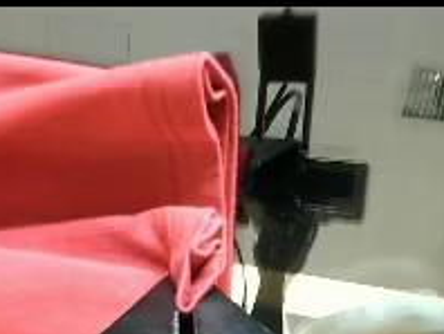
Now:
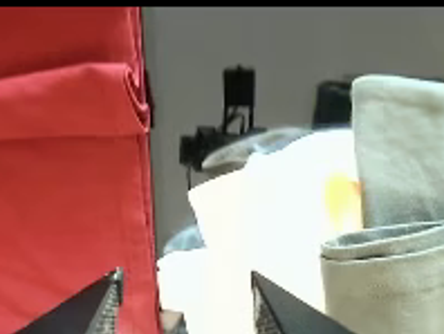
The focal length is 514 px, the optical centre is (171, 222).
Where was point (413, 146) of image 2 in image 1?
out of view
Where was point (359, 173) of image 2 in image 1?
out of view
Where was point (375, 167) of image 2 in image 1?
out of view
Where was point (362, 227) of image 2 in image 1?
out of view
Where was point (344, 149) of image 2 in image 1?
out of view
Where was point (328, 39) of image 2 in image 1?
out of view
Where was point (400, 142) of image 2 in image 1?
out of view
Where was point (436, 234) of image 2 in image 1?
out of view
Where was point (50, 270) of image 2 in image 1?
out of view
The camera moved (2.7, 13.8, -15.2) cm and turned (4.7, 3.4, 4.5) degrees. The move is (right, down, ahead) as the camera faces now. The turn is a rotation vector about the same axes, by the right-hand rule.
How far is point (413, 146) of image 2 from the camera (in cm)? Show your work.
Match in image 1: out of view, so can't triangulate
Depth ≈ 27.5 cm
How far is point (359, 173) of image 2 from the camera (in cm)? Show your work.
Match in image 1: out of view, so can't triangulate
Depth ≈ 28.2 cm
